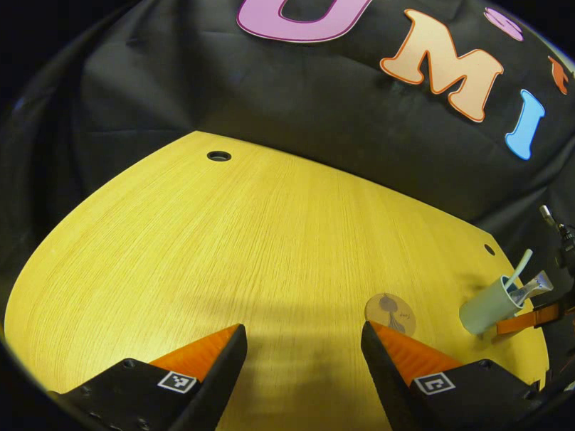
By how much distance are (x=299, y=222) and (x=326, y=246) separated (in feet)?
0.212

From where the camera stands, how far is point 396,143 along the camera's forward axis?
521mm

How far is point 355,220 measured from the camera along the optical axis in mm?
426

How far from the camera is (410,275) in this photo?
0.339 m

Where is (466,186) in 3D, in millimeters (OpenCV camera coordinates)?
(564, -120, 559)

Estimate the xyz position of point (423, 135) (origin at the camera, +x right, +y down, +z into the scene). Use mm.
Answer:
(351, -250, 490)

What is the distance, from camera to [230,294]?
0.228m

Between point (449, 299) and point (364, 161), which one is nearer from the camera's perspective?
point (449, 299)

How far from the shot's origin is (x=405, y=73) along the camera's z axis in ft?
1.278

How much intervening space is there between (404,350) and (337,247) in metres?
0.256

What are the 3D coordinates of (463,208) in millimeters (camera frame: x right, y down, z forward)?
(598, -44, 611)

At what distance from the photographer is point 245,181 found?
0.423 m

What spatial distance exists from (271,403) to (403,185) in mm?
656

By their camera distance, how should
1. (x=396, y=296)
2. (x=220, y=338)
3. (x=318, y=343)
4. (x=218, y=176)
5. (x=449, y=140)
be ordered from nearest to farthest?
(x=220, y=338), (x=318, y=343), (x=396, y=296), (x=218, y=176), (x=449, y=140)

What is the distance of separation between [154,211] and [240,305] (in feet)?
0.648

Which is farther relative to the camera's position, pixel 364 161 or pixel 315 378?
pixel 364 161

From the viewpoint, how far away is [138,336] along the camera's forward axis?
152 mm

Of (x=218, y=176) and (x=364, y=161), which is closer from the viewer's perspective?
(x=218, y=176)

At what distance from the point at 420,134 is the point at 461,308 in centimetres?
48.2

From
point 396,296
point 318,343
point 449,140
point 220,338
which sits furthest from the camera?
point 449,140

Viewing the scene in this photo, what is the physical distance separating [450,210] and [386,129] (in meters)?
0.395

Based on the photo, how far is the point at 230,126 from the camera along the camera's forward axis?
1.799 feet

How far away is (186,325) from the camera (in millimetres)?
182
